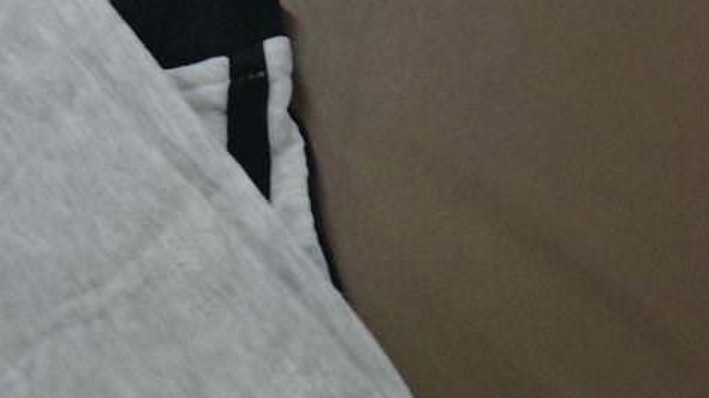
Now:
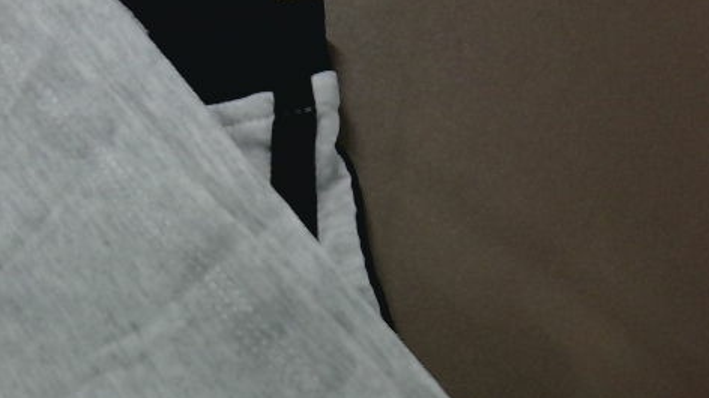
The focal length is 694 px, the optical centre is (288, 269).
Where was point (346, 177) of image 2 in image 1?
[298, 142]
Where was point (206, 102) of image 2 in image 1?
[164, 67]
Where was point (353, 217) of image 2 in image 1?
[305, 179]
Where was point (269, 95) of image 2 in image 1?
[225, 60]
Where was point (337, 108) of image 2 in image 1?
[289, 73]
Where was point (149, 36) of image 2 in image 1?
[110, 2]
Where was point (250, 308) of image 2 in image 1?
[200, 268]
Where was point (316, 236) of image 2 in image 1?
[267, 197]
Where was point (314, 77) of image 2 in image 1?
[267, 42]
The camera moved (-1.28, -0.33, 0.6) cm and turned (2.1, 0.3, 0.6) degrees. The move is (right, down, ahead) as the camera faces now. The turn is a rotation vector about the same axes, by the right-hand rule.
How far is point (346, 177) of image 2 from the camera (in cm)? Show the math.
Match in image 1: (298, 142)
Lens distortion: small
Without the rotation = (298, 142) rotated by (-2.1, -0.3, -0.6) degrees = (293, 168)
Shift in x = 293 - 346 = -53 px
Pixels from centre = 293 - 288 = 5 px
Depth = (focal length * move right - pixels from centre * move ahead) / shift = (694 * (-1.28) - 5 * 0.6) / (-53) = (-888.32 - 3) / (-53) = -891.32 / (-53) = 16.8 cm
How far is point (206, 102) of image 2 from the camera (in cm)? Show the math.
Match in image 1: (164, 67)
Lens distortion: small
Without the rotation = (164, 67) rotated by (-2.1, -0.3, -0.6) degrees = (160, 95)
Shift in x = 160 - 206 = -46 px
Pixels from centre = 160 - 288 = -128 px
Depth = (focal length * move right - pixels from centre * move ahead) / shift = (694 * (-1.28) - (-128) * 0.6) / (-46) = (-888.32 - (-76.8)) / (-46) = -811.52 / (-46) = 17.6 cm
